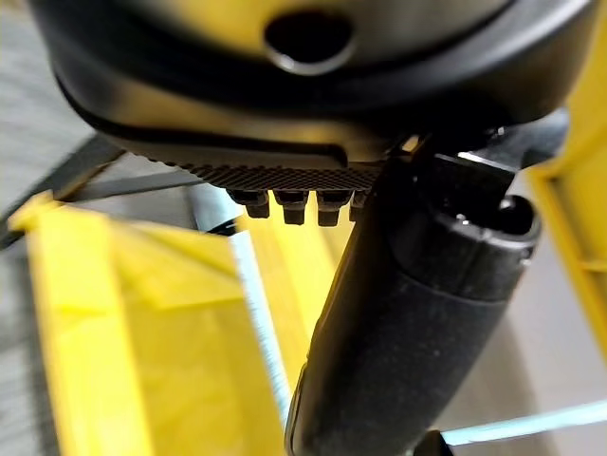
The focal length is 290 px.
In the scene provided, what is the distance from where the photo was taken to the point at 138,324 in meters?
0.528

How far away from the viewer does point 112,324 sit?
19.34 inches

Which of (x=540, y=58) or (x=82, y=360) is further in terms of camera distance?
(x=82, y=360)

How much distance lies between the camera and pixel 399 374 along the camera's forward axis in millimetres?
78

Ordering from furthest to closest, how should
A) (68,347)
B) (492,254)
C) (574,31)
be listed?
(68,347) → (492,254) → (574,31)

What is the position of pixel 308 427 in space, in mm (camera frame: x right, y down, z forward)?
(-3, 66, 101)

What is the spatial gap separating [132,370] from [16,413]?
0.206 meters

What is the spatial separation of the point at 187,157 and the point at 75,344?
1.756ft

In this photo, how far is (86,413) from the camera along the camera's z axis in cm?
41.3

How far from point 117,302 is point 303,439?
21.18 inches

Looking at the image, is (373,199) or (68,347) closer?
(373,199)

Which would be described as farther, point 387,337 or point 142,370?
point 142,370

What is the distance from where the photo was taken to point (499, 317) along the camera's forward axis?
69 mm

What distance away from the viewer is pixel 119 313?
50.6 cm

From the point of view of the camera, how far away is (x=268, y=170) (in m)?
0.080

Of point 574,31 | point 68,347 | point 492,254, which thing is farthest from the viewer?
point 68,347

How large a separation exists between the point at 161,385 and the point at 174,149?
0.594m

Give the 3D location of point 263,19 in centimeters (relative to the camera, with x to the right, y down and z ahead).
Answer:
(-0.8, -3.2, 4.2)

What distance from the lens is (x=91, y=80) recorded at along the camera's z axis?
4.9 centimetres

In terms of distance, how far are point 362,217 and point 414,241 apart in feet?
0.054

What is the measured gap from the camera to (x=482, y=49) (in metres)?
0.043

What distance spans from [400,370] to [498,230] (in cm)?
4.3

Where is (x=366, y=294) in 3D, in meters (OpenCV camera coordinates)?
(0.013, 0.014, 0.074)
